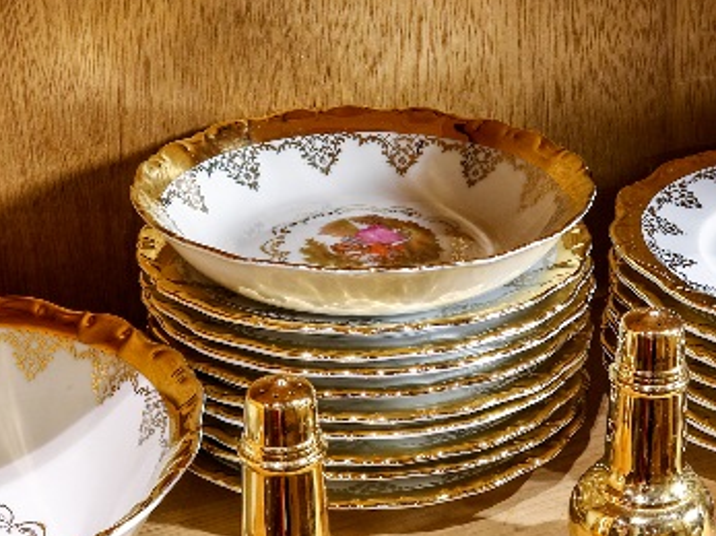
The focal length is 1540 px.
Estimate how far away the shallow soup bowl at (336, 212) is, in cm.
82.5
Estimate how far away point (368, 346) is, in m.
0.693
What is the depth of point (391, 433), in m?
0.708
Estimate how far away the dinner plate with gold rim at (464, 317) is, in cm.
70.4
